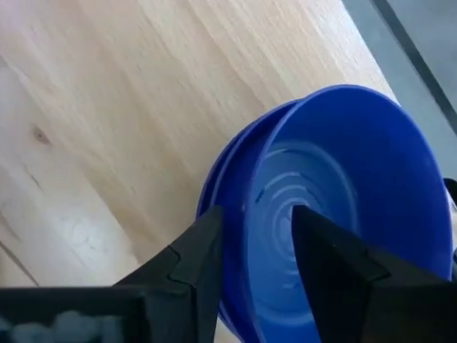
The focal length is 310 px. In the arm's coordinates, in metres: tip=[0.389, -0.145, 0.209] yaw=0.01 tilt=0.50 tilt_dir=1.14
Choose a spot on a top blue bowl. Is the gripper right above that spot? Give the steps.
Top blue bowl: at (346, 163)
Going straight down, the gripper lands at: (224, 214)
Gap right in the image: about 0.059 m
Gap up in the image: about 0.028 m
Image right, in the arm's axes = (cos(yaw), sin(yaw)) = (cos(0.01), sin(0.01)) = (1.000, 0.010)
Image up, in the arm's axes = (-sin(yaw), cos(yaw)) = (-0.010, 1.000)
Move = gap right * image right + gap up * image up = 0.059 * (1.000, 0.010) + 0.028 * (-0.010, 1.000) = (0.059, 0.029) m
Target = tip + move = (0.389, -0.145) + (0.059, 0.029) = (0.448, -0.116) m
Distance to move = sqrt(0.059^2 + 0.029^2) = 0.066 m
Lined up (within 0.02 m)? 0.066 >= 0.02, so no
